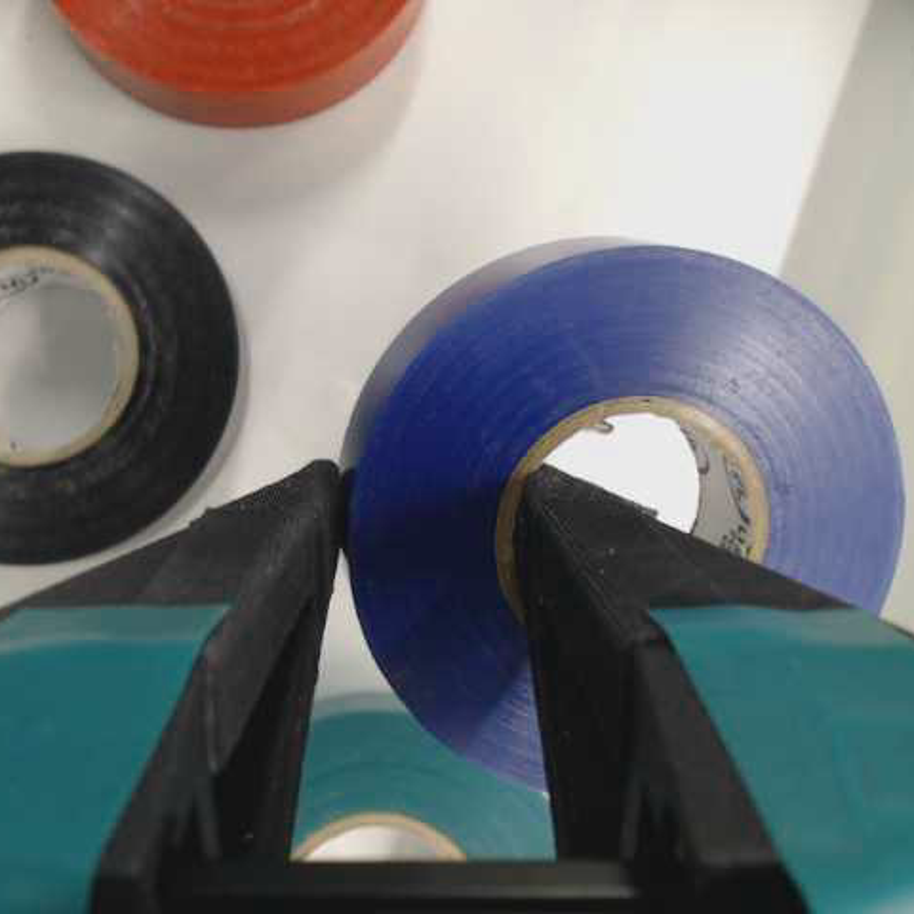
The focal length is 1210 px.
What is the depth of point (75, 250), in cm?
19.8
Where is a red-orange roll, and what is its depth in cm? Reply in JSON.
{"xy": [208, 61], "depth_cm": 20.5}
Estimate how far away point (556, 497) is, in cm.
12.1
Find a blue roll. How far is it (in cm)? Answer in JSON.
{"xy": [654, 309], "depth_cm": 13.1}
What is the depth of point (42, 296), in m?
0.213
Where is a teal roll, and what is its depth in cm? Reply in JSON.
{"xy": [374, 762], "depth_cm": 19.8}
